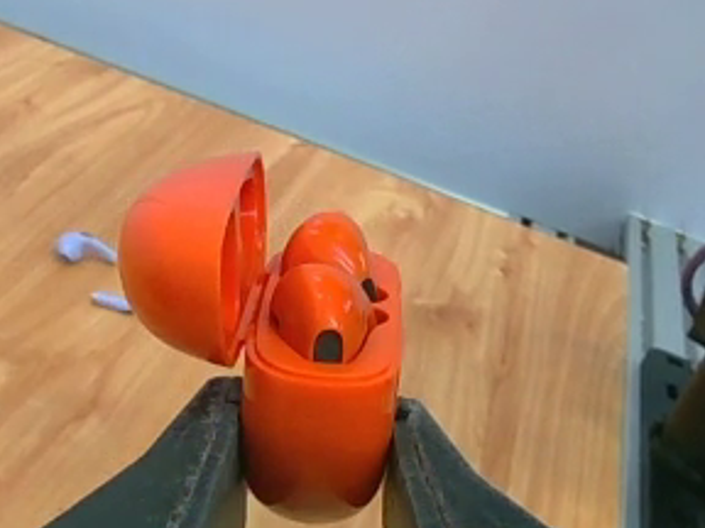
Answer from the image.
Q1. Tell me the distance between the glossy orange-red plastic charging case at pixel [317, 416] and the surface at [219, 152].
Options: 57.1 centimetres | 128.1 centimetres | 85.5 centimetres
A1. 57.1 centimetres

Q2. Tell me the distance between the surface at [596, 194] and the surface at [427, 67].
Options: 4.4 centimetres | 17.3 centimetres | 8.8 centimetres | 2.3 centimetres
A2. 17.3 centimetres

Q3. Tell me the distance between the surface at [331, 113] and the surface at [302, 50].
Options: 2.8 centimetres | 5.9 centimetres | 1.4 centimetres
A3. 5.9 centimetres

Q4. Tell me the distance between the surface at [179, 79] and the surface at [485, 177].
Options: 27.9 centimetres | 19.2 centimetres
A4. 27.9 centimetres

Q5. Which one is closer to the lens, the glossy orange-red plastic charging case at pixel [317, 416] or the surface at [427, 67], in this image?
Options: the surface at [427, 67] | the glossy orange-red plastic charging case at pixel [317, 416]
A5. the glossy orange-red plastic charging case at pixel [317, 416]

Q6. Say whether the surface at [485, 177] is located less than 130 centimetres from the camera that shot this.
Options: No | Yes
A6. Yes

